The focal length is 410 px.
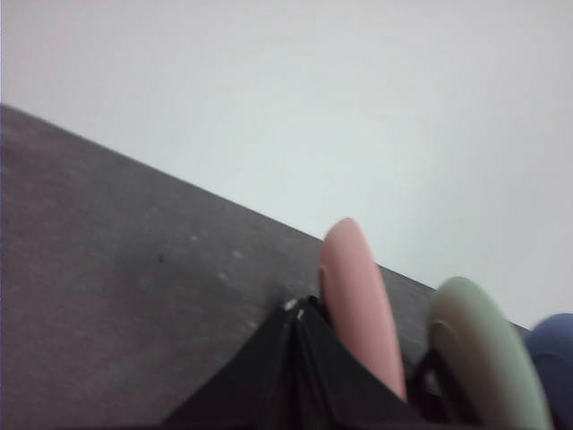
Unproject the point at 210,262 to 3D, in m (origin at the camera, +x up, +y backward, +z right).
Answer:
(-0.060, -0.525, -0.107)

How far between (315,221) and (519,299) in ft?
1.648

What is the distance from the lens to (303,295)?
1.864ft

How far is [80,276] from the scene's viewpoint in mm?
386

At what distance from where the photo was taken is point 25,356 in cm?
28.7

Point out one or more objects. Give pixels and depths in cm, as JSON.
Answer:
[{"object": "pink plate", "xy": [363, 305], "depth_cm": 29.3}, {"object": "green plate", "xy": [488, 359], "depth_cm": 32.7}]

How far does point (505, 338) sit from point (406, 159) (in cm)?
47.7

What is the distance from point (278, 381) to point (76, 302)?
322mm

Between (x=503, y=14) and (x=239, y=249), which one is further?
(x=503, y=14)

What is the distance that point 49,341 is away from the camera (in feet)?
1.008

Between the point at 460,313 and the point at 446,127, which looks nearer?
the point at 460,313

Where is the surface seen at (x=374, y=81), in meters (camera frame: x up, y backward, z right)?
(0.229, -0.699, 0.139)

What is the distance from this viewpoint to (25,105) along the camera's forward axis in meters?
0.667

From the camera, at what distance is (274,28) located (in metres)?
0.659

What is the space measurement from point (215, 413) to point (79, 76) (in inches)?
28.54

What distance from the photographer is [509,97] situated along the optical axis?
0.722 meters

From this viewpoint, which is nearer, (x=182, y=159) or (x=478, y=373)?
(x=478, y=373)

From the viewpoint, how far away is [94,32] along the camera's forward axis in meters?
0.640
